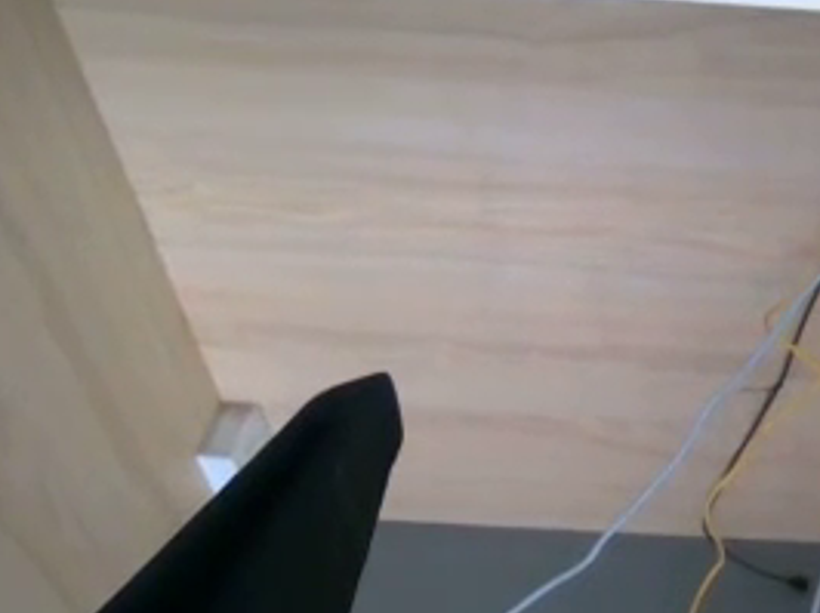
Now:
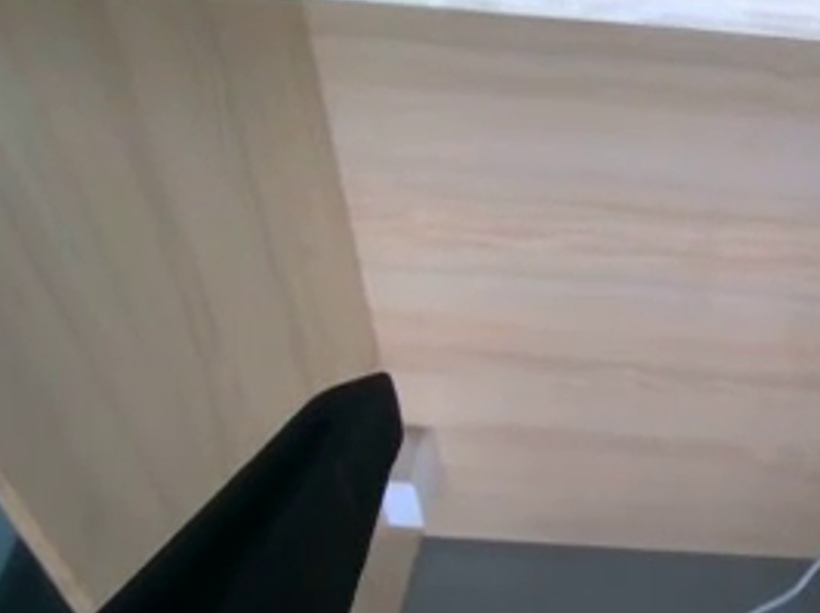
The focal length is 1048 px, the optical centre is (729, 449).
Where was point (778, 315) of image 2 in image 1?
[571, 286]
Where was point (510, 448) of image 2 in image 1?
hidden
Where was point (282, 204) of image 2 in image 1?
[22, 174]
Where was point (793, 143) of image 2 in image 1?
[547, 109]
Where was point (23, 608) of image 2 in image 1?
out of view
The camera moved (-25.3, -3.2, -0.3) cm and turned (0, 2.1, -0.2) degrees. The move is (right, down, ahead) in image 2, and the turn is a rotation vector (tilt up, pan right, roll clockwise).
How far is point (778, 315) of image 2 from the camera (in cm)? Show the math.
Match in image 1: (571, 286)
Lens distortion: small
With the camera's turn undone = (571, 286) rotated by (0, -2.1, 0.2) degrees = (532, 284)
Parallax in x = 532 − 778 = -246 px
Pixels from centre = 532 − 729 = -197 px
Depth = (focal length × move right − pixels from centre × move ahead) / parallax = (1048 × (-25.3) − (-197) × (-0.3)) / (-246) = (-26514.4 − 59.1) / (-246) = -26573.5 / (-246) = 108.0 cm
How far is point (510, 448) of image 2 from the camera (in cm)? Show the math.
Match in image 1: hidden, so can't triangulate
Depth ≈ 123.7 cm
